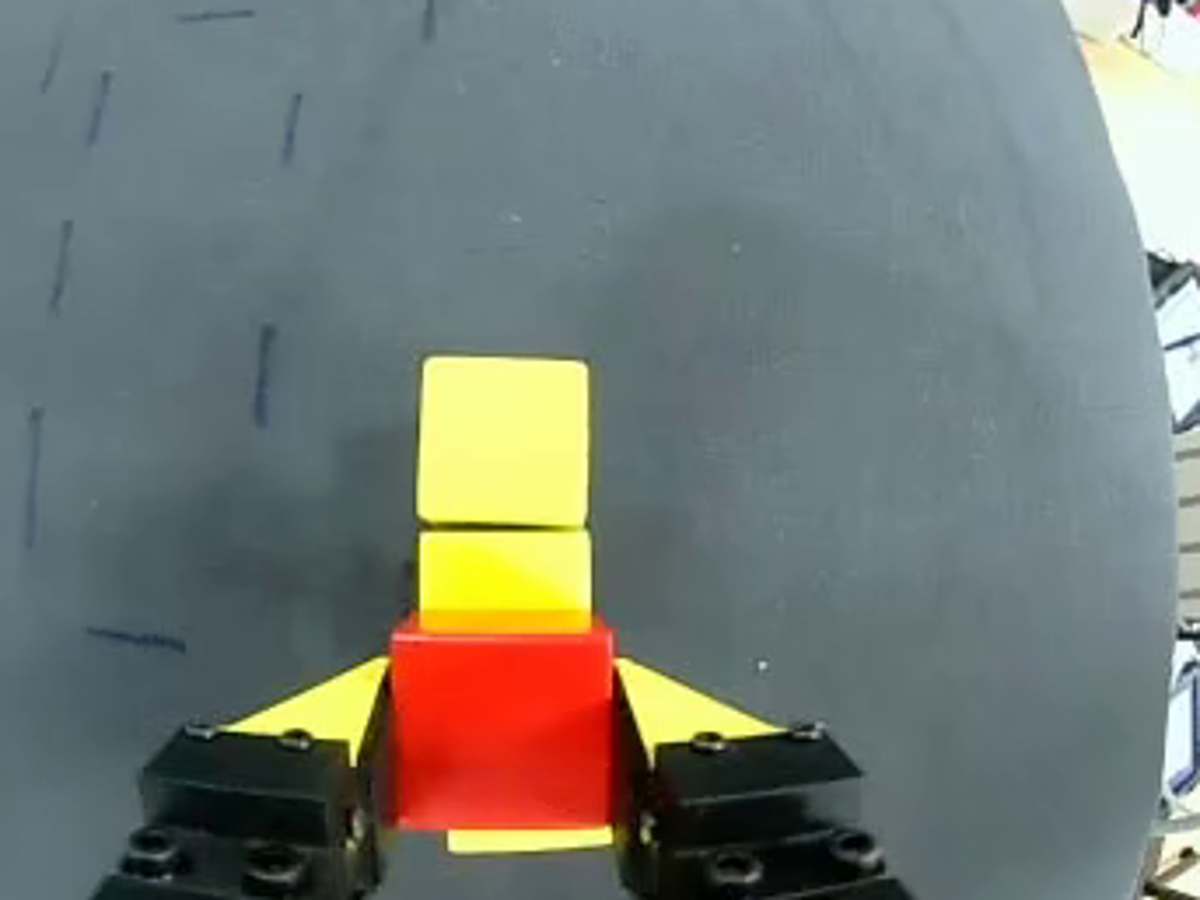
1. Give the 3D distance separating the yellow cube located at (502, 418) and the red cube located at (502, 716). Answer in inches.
2.1 inches
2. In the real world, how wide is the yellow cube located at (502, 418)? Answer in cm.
3.0 centimetres
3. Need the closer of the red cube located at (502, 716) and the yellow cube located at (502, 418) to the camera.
the red cube
